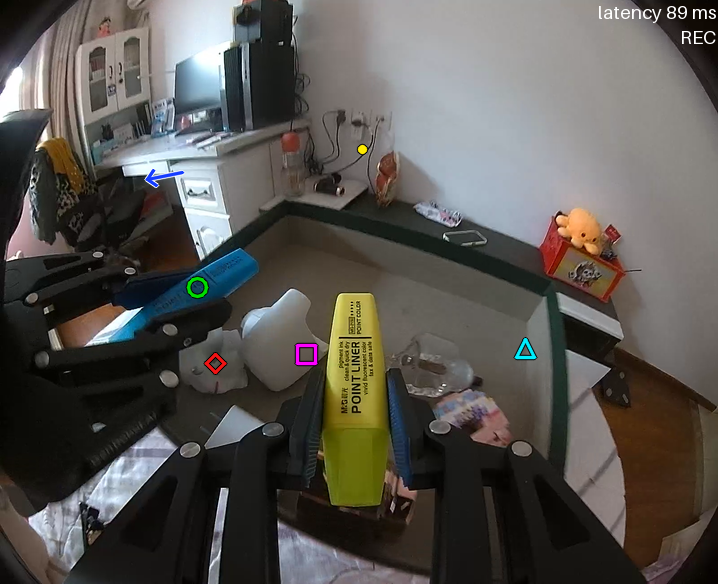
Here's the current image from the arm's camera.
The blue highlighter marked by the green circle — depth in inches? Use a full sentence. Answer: The z-distance from the camera to the blue highlighter marked by the green circle is 5.2 inches.
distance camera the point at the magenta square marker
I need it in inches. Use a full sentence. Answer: The depth at the point at the magenta square marker is 6.8 inches.
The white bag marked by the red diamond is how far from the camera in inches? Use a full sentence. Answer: From where the picture was taken, the white bag marked by the red diamond is about 5.8 inches away.
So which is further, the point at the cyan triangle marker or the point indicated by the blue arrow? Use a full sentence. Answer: In this photo, of the point at the cyan triangle marker and the point indicated by the blue arrow, the more distant one is the point indicated by the blue arrow.
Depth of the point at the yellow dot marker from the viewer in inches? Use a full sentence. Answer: The picture puts the point at the yellow dot marker at a depth of 39.9 inches.
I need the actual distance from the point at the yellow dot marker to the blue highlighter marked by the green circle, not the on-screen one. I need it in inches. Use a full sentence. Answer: Between the point at the yellow dot marker and the blue highlighter marked by the green circle, the distance is 43.2 inches.
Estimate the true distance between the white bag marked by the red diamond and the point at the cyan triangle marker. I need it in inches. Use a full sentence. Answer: The point at the cyan triangle marker lies at a distance from the white bag marked by the red diamond of about 9.6 inches.
